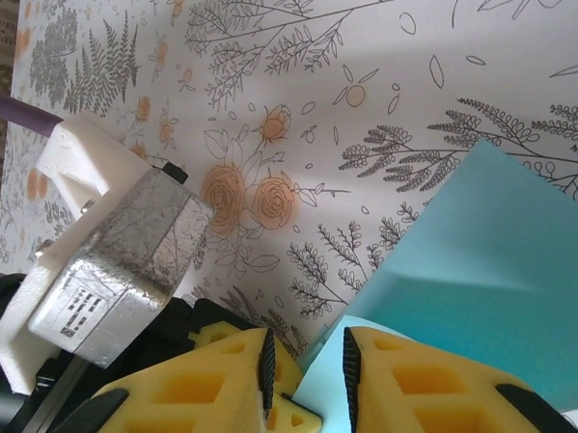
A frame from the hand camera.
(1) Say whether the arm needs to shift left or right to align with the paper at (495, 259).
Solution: Right, as far as I can tell.
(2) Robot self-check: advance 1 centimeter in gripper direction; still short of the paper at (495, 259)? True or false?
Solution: True.
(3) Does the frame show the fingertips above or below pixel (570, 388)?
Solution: In the frame, the fingertips are above pixel (570, 388).
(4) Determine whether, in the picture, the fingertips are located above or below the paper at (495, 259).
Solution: The fingertips appear below the paper at (495, 259) in the picture.
